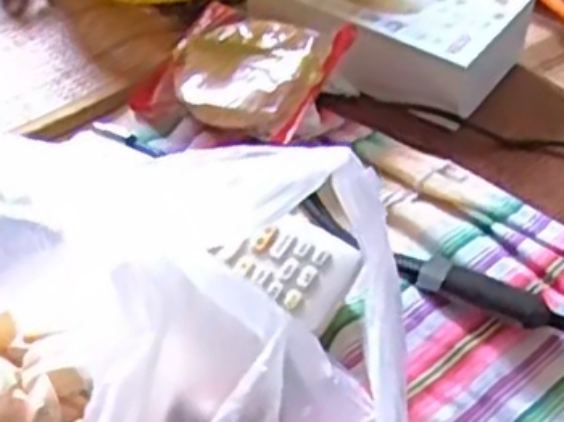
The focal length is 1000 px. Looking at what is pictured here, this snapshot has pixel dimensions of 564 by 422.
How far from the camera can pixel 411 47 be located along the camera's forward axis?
521 mm

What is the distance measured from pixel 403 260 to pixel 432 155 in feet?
0.274

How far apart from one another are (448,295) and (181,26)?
0.240 meters

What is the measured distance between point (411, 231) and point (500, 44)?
0.142 m

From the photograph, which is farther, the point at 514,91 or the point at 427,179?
the point at 514,91

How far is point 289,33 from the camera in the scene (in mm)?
514

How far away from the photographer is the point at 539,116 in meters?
0.528

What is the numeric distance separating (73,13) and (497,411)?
0.348 metres

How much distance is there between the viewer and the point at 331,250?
0.400 meters

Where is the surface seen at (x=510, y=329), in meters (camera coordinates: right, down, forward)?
(0.096, 0.050, 0.417)

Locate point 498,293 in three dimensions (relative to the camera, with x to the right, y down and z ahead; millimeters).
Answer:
(93, 35, 422)

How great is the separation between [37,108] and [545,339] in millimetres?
283

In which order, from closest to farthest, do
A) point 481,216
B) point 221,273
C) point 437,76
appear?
point 221,273
point 481,216
point 437,76

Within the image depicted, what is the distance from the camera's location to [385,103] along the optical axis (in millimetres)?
543

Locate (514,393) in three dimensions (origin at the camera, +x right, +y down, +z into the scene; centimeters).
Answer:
(9.5, 7.5, 40.2)

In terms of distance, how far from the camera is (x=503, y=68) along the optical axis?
553mm

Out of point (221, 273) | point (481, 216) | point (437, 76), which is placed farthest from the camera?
point (437, 76)

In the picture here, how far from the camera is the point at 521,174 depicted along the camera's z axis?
50.5 cm

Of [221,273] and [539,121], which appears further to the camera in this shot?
[539,121]

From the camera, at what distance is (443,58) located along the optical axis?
20.16 inches

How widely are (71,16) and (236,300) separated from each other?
395 millimetres

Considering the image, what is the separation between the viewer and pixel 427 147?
51.8 centimetres
